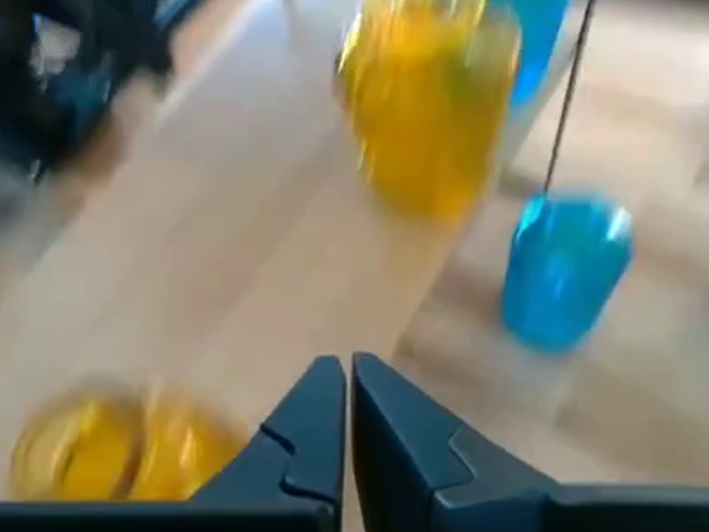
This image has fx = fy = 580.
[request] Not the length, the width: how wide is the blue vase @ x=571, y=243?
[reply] Just about 5.9 cm.
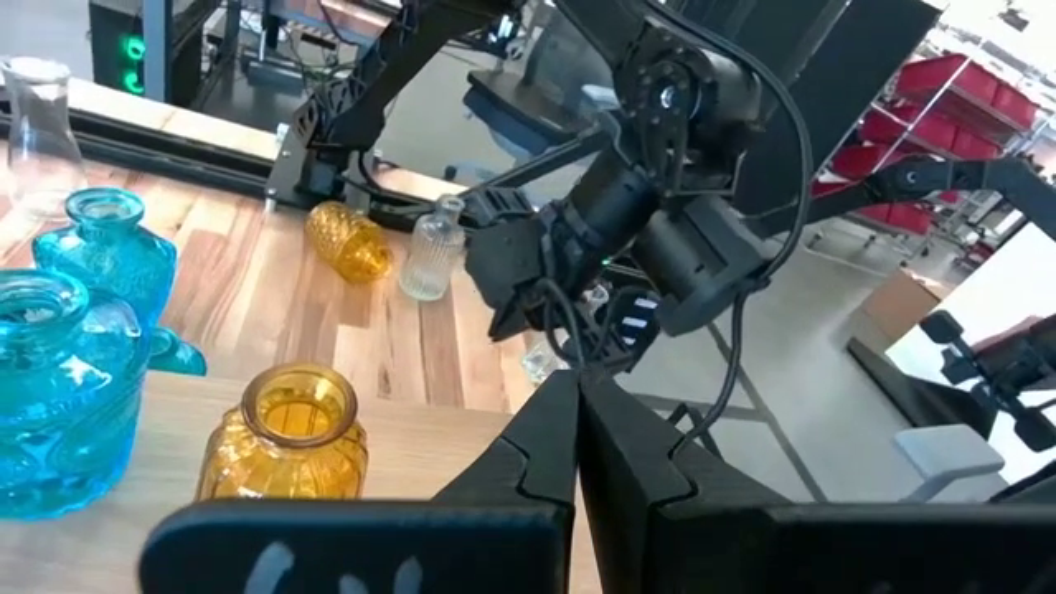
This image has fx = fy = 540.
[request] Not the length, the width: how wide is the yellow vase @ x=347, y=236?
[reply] Just about 6.6 cm.
